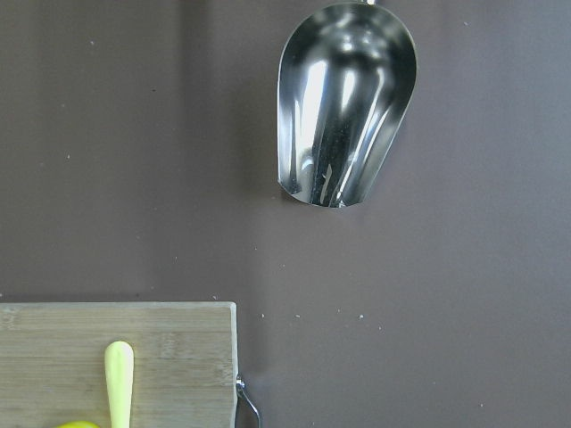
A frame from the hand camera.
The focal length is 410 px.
Give an estimate of the distance between the metal scoop at pixel (346, 102) and point (176, 168). Use a full sentence.
In the real scene, the metal scoop at pixel (346, 102) and point (176, 168) are separated by 0.147 m, point to point.

How far does the metal scoop at pixel (346, 102) lie from the point of view of this shot? Use a full sentence.
The range from the camera to the metal scoop at pixel (346, 102) is 0.308 m.

Give me the range from the camera to point (268, 125). Tell me briefly.
The scene depth at point (268, 125) is 0.335 m.

Looking at this photo, what's the depth of point (500, 115)? Tell me briefly.
The image puts point (500, 115) at a depth of 0.324 m.

Compute the depth of point (118, 258) in camera coordinates. Tell me briefly.
The distance from the camera to point (118, 258) is 0.347 m.

How far does point (458, 281) lie from the point of view of this shot? Tell me briefly.
The camera is separated from point (458, 281) by 0.332 m.

Can you tell how far point (216, 274) is from the camera? Tell me briefly.
The depth of point (216, 274) is 0.343 m.

